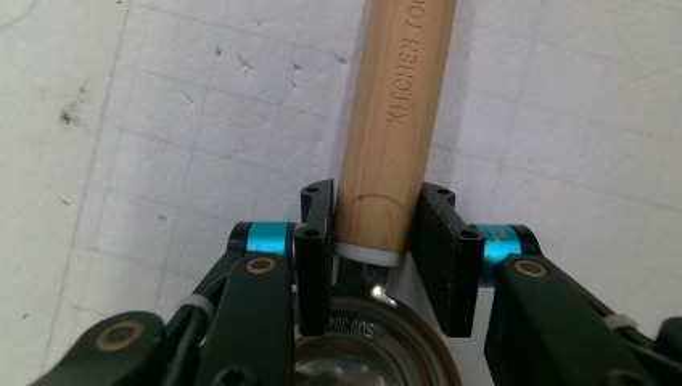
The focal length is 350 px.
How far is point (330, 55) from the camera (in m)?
0.108
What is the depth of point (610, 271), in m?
0.107
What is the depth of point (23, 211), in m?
0.110
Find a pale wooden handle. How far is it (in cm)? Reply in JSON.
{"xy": [394, 121], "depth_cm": 8.0}
